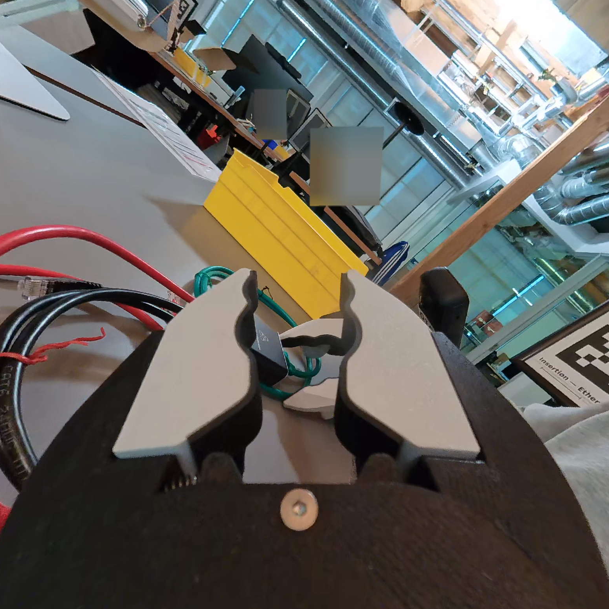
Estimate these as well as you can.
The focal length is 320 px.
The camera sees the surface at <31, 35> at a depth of 0.486 m.
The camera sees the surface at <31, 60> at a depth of 0.414 m.
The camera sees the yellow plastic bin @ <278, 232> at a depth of 0.476 m.
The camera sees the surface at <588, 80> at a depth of 2.410 m.
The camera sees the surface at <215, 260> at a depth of 0.392 m.
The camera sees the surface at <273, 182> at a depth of 0.653 m.
